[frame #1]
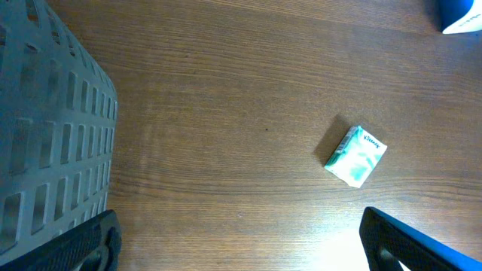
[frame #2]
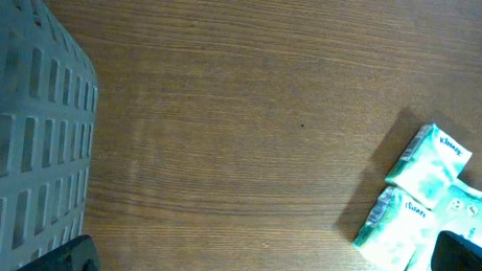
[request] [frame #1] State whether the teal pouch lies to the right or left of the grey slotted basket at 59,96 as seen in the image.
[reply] Right.
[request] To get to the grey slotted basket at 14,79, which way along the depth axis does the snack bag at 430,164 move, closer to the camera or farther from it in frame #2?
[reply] Closer.
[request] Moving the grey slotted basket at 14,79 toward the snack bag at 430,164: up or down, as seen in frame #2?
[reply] Down.
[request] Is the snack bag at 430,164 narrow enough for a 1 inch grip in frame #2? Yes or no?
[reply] No.
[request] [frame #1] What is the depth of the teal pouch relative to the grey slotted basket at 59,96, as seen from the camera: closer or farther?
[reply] Farther.
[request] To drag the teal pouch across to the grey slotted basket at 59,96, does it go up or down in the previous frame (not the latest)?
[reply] Up.
